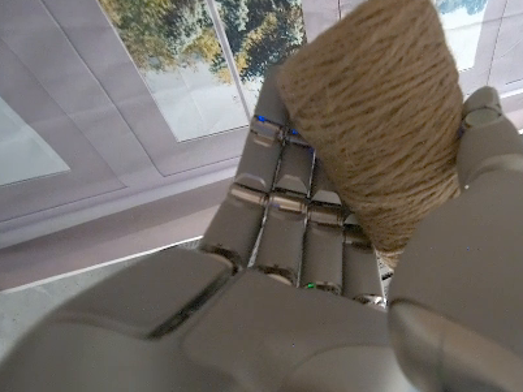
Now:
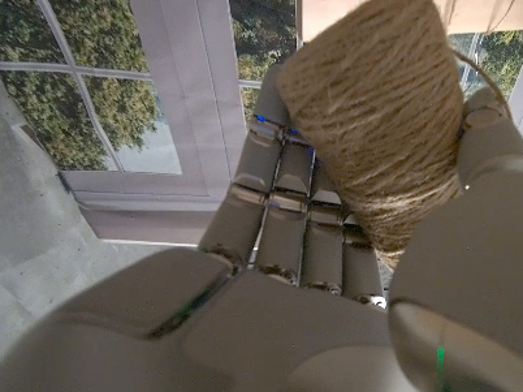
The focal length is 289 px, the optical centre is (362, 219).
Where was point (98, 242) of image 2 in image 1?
[3, 295]
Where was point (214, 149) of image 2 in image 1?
[99, 115]
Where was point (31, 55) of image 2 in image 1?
out of view
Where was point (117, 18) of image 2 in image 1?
out of view
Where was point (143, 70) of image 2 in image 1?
out of view
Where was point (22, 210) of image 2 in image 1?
out of view
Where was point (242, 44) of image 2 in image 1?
out of view
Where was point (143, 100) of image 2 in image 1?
out of view
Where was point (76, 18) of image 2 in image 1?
out of view
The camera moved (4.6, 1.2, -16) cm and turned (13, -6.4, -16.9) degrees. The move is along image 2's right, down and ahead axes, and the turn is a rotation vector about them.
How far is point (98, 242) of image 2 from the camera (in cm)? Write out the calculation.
In image 1: (3, 295)
Lens distortion: small, but non-square pixels can throw off triangulation
Depth by eye ~ 84.5 cm
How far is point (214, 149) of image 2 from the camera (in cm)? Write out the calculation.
In image 1: (99, 115)
Lens distortion: small, but non-square pixels can throw off triangulation
Depth by eye ~ 63.6 cm
